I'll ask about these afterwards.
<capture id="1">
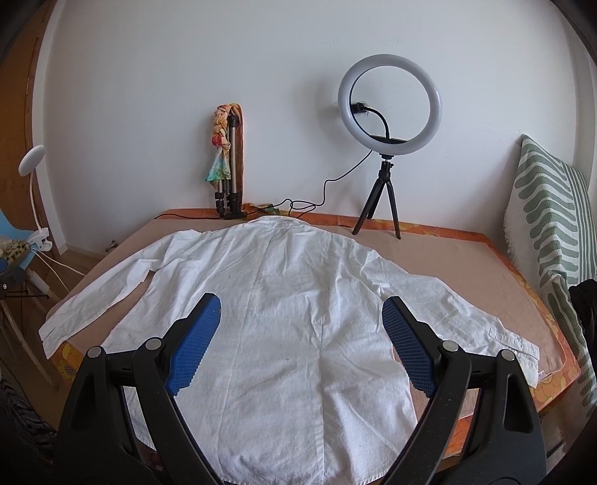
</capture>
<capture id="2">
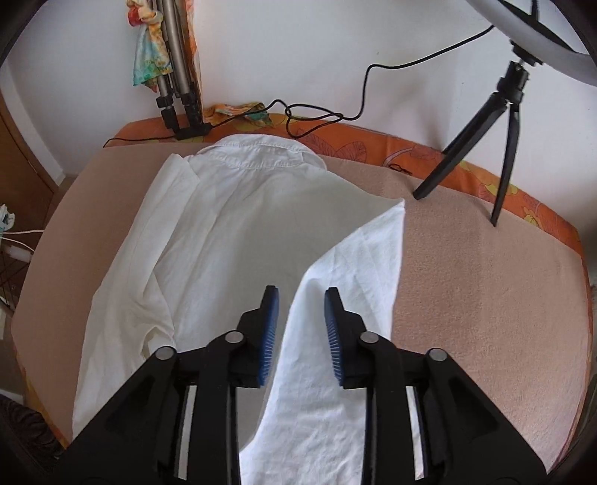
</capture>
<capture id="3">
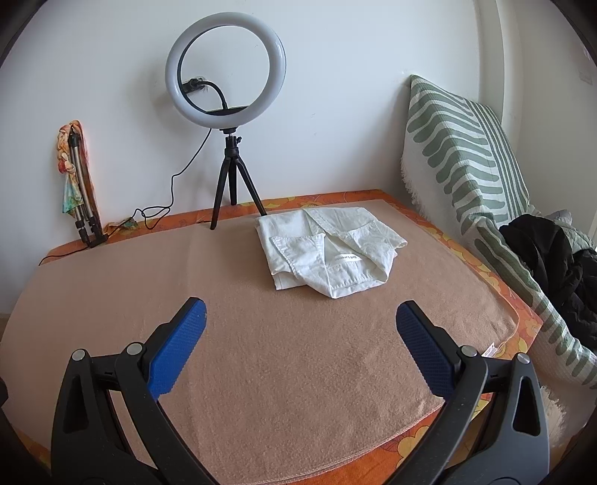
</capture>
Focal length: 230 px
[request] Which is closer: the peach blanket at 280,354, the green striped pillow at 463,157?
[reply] the peach blanket
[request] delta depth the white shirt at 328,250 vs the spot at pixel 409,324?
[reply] 288 mm
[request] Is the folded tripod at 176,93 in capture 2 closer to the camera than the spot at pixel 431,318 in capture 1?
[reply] yes
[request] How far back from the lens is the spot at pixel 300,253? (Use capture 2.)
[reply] 200 mm
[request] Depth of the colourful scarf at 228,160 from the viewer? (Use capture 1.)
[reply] 582 mm
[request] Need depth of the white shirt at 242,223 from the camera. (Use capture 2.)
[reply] 212 mm
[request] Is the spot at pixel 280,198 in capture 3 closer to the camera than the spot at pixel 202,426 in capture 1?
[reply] no
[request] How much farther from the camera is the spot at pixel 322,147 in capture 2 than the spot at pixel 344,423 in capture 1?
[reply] 97 mm
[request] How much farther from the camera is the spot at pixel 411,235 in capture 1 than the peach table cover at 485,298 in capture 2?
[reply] 418 mm
